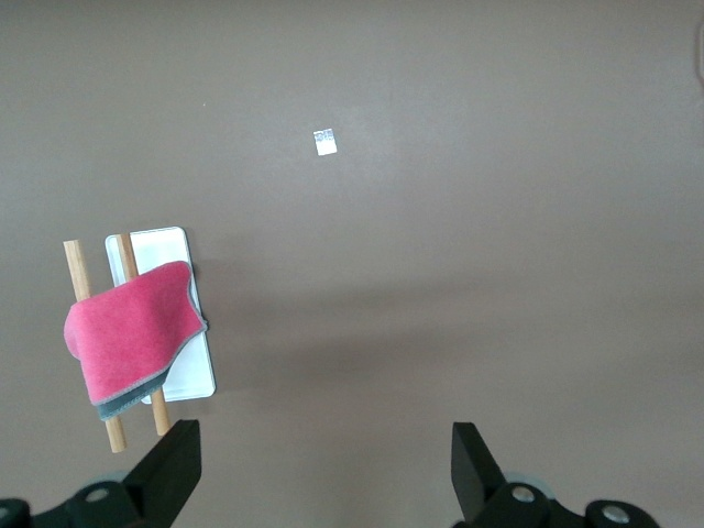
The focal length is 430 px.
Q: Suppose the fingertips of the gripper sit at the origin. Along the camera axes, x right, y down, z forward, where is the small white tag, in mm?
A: (-27, -220, 383)
